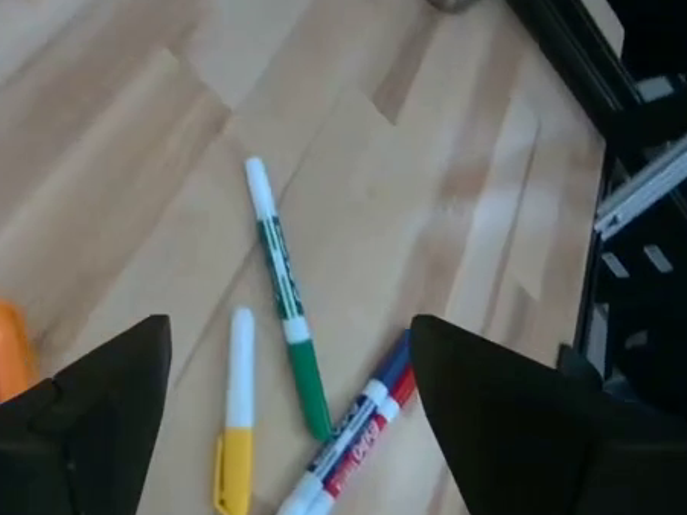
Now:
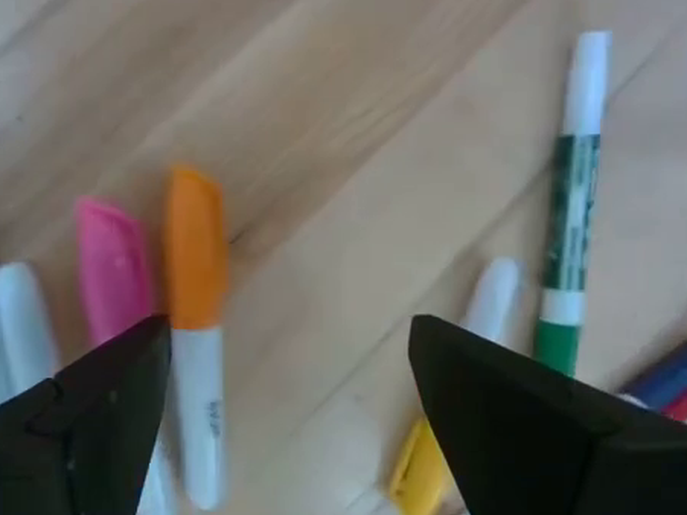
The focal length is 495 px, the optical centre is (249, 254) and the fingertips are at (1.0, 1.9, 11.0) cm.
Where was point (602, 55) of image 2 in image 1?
[261, 170]
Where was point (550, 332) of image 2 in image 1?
[296, 348]
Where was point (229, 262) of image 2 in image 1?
[35, 358]
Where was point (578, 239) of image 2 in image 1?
[287, 283]
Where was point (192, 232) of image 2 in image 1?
[2, 340]
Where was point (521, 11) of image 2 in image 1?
[205, 154]
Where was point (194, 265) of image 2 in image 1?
[8, 363]
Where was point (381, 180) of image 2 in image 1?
[139, 276]
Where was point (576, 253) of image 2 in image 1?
[289, 292]
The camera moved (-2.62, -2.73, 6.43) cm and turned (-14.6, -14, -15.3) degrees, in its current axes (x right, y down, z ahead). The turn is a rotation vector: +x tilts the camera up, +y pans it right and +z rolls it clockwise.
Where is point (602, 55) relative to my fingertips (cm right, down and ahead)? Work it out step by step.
In image 1: (261, 170)
Lens distortion: small
Corrected for the turn = (261, 170) rotated by (14.6, 14, 15.3) degrees = (434, 50)
Parallax in x = 434 - 602 = -168 px
Pixels from centre = 434 - 249 = 185 px
Depth = (focal length * move right - pixels from centre * move ahead) / parallax = (495 * (-2.62) - 185 * 6.43) / (-168) = (-1296.9 - 1189.55) / (-168) = -2486.45 / (-168) = 14.8 cm
Right of the camera ≈ 10.7 cm
Down from the camera ≈ -6.0 cm
Offset = (right, down, depth) - fingertips = (10.7, -6.0, 14.8) - (1.0, 1.9, 11.0) = (9.7, -7.9, 3.8) cm
If I closed now, would that point be between the fingertips? no
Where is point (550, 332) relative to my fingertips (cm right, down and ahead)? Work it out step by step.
In image 1: (296, 348)
Lens distortion: small
Corrected for the turn = (296, 348) rotated by (14.6, 14, 15.3) degrees = (410, 249)
Parallax in x = 410 - 550 = -140 px
Pixels from centre = 410 - 249 = 161 px
Depth = (focal length * move right - pixels from centre * move ahead) / parallax = (495 * (-2.62) - 161 * 6.43) / (-140) = (-1296.9 - 1035.23) / (-140) = -2332.13 / (-140) = 16.7 cm
Right of the camera ≈ 10.3 cm
Down from the camera ≈ 2.7 cm
Offset = (right, down, depth) - fingertips = (10.3, 2.7, 16.7) - (1.0, 1.9, 11.0) = (9.3, 0.8, 5.7) cm
If I closed now, would that point be between the fingertips? no
